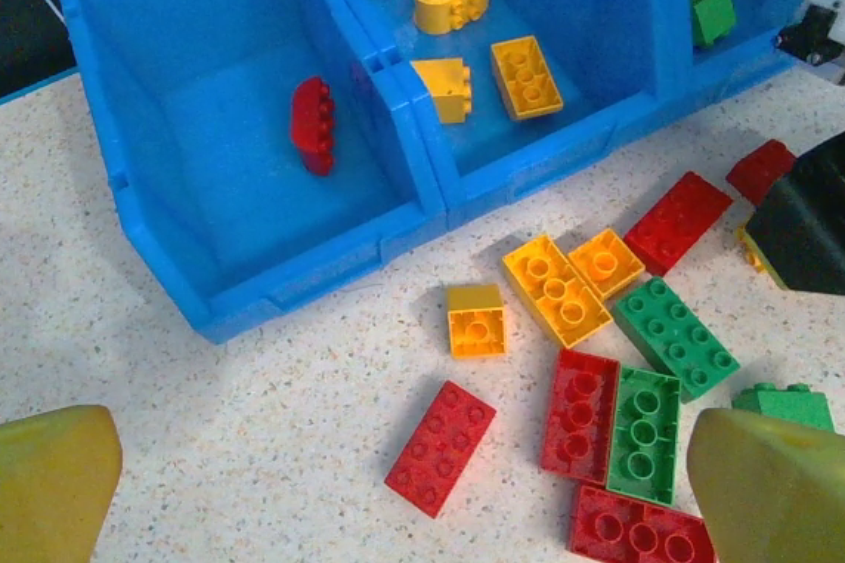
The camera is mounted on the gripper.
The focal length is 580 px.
Input: If the photo were rotated a quarter turn clockwise, would the yellow brick at x=609, y=266 end up nearer the top or bottom?
Output: Bottom
Input: Which would a vertical shutter slit moving right-to-left across the frame expose last, the yellow brick at x=609, y=266 or the red lego at x=429, y=466?
Output: The red lego
Input: Would a rule saying the gripper must be to the left of the yellow lego at x=547, y=281, in the camera's view, be satisfied?
Output: Yes
